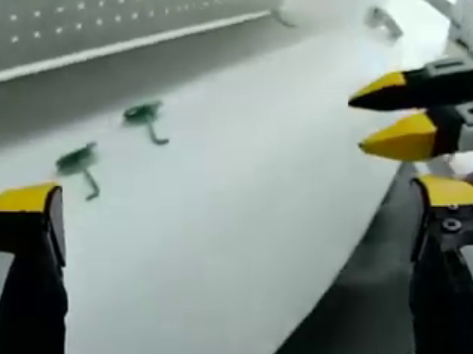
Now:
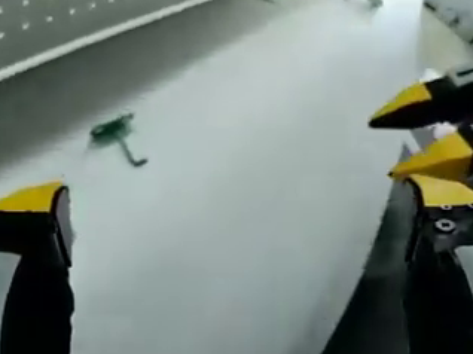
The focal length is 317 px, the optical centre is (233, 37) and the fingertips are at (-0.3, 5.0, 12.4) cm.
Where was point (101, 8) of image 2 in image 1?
[126, 21]
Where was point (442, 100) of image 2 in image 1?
[416, 87]
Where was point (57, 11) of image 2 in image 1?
[86, 20]
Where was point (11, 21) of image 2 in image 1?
[46, 24]
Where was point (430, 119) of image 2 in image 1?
[407, 104]
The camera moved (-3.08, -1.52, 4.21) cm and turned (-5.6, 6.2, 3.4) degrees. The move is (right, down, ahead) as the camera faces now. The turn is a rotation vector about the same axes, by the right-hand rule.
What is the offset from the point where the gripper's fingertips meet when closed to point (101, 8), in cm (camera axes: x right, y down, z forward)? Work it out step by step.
In image 1: (126, 21)
Lens distortion: too large to triangulate
Depth by eye ≈ 31.3 cm
Right of the camera ≈ -13.9 cm
Down from the camera ≈ -3.1 cm
From the fingertips = (right, down, depth) − fingertips = (-13.9, -3.1, 31.3) − (-0.3, 5.0, 12.4) = (-13.6, -8.1, 18.9) cm
Between the fingers? no
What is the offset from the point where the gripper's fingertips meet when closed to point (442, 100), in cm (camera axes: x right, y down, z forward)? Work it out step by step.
In image 1: (416, 87)
Lens distortion: too large to triangulate
Depth by eye ≈ 17.9 cm
Right of the camera ≈ 14.2 cm
Down from the camera ≈ 4.3 cm
From the fingertips = (right, down, depth) − fingertips = (14.2, 4.3, 17.9) − (-0.3, 5.0, 12.4) = (14.5, -0.7, 5.5) cm
Between the fingers? no
